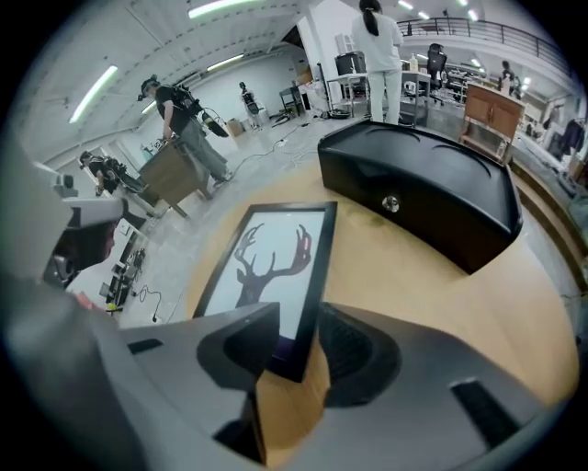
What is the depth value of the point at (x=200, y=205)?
From where the picture was taken, the point at (x=200, y=205) is about 57.9 in away.
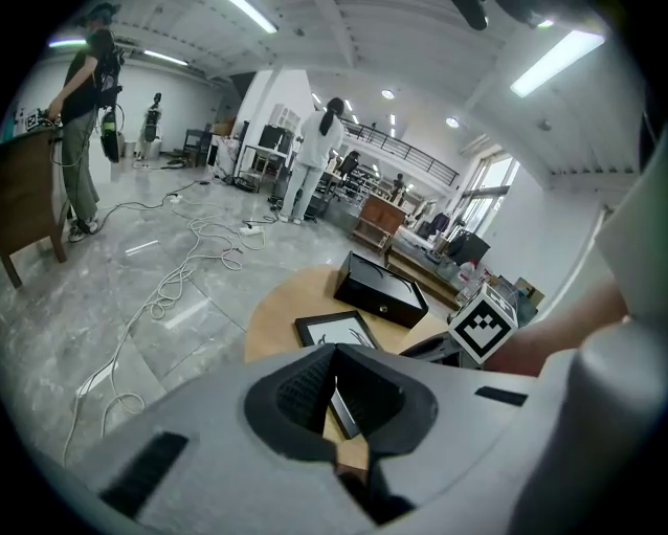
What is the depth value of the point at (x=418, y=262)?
From where the picture was taken, the point at (x=418, y=262) is about 92.4 in away.
